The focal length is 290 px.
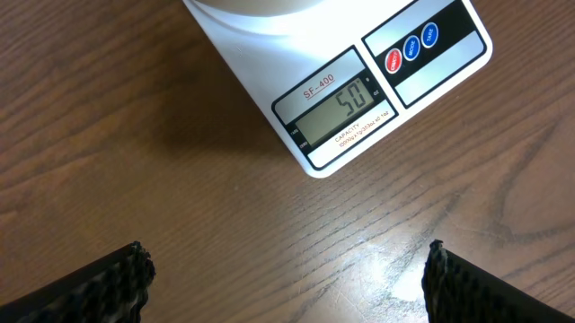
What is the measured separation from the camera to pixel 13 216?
0.219 metres

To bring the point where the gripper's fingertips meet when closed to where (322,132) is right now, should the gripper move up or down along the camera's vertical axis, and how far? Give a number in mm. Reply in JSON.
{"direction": "up", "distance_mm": 53}

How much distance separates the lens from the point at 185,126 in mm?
215

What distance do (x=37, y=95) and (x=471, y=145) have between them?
323 millimetres

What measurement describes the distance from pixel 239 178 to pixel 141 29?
0.431ft

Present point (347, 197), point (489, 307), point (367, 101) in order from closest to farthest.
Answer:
1. point (489, 307)
2. point (367, 101)
3. point (347, 197)

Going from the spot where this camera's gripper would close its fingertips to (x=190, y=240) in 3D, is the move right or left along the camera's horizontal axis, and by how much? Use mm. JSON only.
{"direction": "left", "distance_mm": 74}

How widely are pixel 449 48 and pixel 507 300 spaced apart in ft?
0.576

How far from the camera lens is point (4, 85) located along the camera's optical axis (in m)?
0.216

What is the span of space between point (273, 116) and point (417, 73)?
0.328 feet

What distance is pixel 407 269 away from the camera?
216 mm

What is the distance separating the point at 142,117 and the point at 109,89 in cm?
3.2

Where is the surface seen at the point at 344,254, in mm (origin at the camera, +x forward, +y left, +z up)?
(216, -41, -69)

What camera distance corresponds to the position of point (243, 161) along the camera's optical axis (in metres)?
0.215

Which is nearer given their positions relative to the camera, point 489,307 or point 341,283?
point 489,307

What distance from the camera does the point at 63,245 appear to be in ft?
0.719

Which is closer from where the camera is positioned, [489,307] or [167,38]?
[489,307]

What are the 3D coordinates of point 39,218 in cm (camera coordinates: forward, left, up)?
(21.9, 19.0, -4.3)

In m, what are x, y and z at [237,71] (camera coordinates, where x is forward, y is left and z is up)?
(0.188, 0.034, 0.059)

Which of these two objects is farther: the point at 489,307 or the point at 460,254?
the point at 460,254

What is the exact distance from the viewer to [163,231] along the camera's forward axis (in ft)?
0.714

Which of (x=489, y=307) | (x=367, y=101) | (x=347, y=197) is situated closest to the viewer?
(x=489, y=307)

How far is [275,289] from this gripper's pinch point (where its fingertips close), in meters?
0.138

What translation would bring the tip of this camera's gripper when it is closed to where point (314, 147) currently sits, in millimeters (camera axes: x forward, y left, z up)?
(101, -18, 43)

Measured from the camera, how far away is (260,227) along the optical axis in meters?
0.216

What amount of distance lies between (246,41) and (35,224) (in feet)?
0.688

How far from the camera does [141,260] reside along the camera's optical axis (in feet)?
0.311
